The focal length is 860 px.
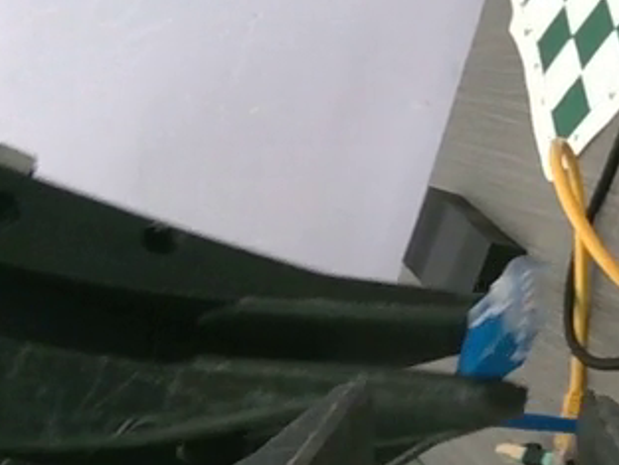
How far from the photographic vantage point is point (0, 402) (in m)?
0.180

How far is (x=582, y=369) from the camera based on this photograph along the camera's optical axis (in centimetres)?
44.6

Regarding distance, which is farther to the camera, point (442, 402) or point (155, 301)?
point (155, 301)

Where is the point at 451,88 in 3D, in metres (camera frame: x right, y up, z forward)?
(0.135, 0.135, 0.807)

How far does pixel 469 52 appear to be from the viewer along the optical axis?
73.2 centimetres

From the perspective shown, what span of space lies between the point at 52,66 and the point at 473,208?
1.158 ft

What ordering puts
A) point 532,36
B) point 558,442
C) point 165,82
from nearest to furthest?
point 558,442, point 532,36, point 165,82

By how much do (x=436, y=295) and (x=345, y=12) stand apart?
2.052 feet

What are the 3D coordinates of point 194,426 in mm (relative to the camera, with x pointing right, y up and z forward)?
(-23, -39, 178)

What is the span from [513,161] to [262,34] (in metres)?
0.269

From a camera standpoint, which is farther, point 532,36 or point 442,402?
point 532,36

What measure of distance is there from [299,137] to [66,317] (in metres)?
0.595

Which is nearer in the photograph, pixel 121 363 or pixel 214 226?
pixel 121 363

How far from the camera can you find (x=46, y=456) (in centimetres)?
18.4

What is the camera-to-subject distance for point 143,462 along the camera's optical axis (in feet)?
0.645

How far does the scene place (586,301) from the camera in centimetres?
46.1

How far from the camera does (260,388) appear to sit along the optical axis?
0.180m

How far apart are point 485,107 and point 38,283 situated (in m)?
0.524

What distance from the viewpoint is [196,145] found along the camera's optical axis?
0.769 metres

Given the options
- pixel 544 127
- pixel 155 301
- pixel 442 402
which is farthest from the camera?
pixel 544 127

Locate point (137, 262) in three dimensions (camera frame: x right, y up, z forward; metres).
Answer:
(-0.036, -0.007, 0.197)

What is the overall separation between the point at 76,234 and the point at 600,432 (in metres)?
0.122

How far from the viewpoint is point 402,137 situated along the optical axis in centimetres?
80.3
